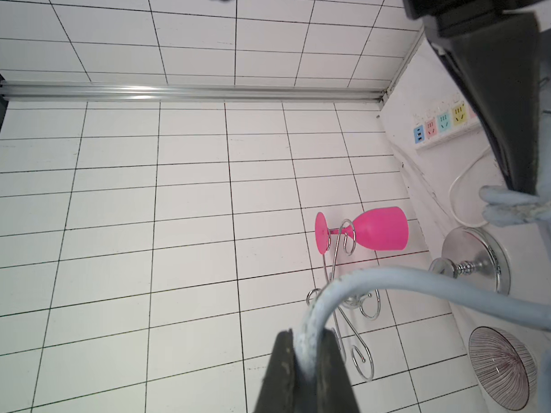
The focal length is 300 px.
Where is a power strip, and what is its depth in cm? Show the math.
Location: (451, 119)
Endpoints: (435, 104), (449, 139)
Size in the image = sqrt((449 - 435)**2 + (139 - 104)**2) = 38 px
True size ~ 7.3 cm
Distance from the camera = focal length * true size / size in the image = 300 * 7.3 / 38 = 57.6 cm
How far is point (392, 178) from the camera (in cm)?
80.3
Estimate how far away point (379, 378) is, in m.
0.580
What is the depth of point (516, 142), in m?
0.114
